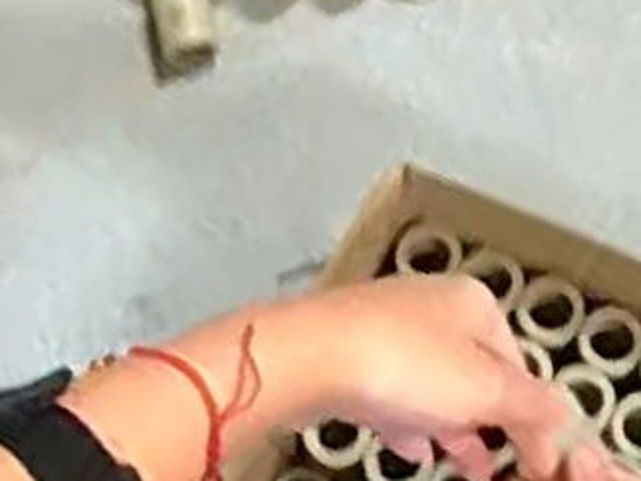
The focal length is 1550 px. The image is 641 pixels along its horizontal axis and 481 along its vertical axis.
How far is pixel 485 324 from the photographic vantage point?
480 millimetres

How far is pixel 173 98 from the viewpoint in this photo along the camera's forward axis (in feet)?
2.495

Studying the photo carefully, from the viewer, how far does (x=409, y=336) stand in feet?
1.482

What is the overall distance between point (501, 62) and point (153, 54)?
0.560ft

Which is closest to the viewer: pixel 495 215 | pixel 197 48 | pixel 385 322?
pixel 385 322

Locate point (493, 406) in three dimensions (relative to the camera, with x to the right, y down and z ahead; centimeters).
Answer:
(5.1, 4.9, 45.6)

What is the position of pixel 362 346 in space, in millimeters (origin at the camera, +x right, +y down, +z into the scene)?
(12, 30, 440)

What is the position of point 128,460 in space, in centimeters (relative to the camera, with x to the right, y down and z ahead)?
(-4.6, 5.2, 37.3)

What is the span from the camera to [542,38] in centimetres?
76.9

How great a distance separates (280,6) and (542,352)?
9.18 inches

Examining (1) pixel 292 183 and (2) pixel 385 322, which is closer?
(2) pixel 385 322

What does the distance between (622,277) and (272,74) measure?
0.213m

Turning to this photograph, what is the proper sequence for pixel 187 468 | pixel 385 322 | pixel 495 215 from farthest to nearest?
pixel 495 215
pixel 385 322
pixel 187 468

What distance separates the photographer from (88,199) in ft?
2.431

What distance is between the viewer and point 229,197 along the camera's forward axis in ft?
2.456

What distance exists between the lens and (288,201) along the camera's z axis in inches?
29.60

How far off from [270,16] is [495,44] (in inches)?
4.40

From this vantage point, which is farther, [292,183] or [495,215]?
[292,183]

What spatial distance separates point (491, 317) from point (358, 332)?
2.35 inches

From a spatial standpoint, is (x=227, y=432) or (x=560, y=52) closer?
(x=227, y=432)

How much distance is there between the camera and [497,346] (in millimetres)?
486

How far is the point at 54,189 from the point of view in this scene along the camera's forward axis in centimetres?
73.9

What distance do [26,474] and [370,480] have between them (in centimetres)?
31.1
